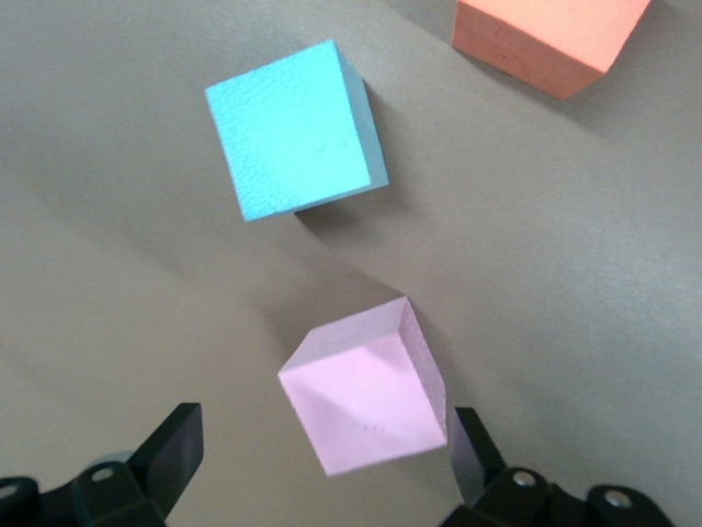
### In this image, is the pink block near (362, 381) less than 0.056 meters from the tips of the fingers? (Y/N)
Y

### In this image, is the light blue block near (293, 120) less than 0.054 meters from the tips of the fingers? (Y/N)
N

